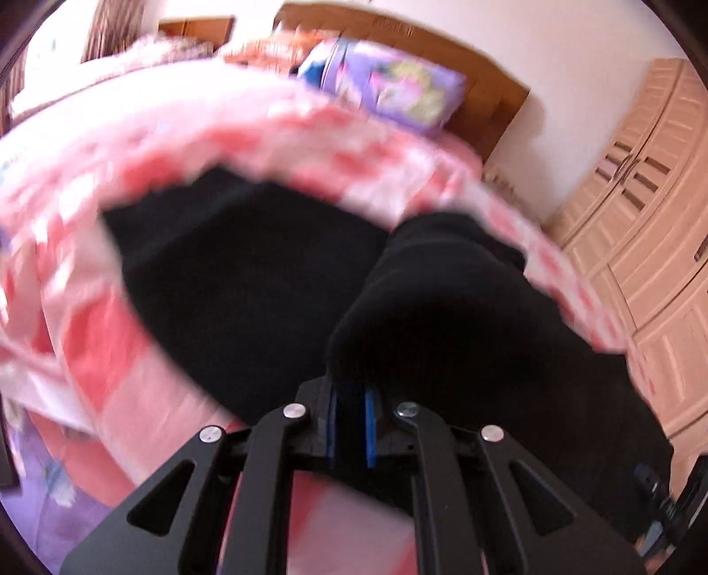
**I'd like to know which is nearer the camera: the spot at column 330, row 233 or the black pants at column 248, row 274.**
black pants at column 248, row 274

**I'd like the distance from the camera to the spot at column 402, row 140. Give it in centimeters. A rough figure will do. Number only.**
48

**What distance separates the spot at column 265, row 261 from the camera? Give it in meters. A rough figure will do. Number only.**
0.17

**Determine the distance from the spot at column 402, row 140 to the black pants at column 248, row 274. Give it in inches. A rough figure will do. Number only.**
18

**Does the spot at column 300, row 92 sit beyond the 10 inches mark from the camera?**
yes

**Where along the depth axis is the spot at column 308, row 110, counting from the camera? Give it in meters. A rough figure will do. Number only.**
0.38

